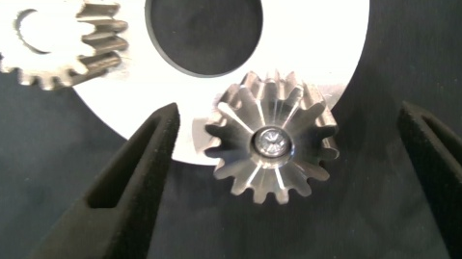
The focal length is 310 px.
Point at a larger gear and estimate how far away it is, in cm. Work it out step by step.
Location: (271, 125)
Endpoints: (214, 138), (332, 138)
Apparent span = 332 - 214 = 118 px
Physical span ≈ 4.3 cm
Distance from the camera = focal length * physical span / apparent span = 310 * 4.3 / 118 = 11.3 cm
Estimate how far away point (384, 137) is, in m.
0.155
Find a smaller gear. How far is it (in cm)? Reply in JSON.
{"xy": [50, 25], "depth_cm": 11.2}
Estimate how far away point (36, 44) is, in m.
0.114
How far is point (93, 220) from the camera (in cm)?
7.3
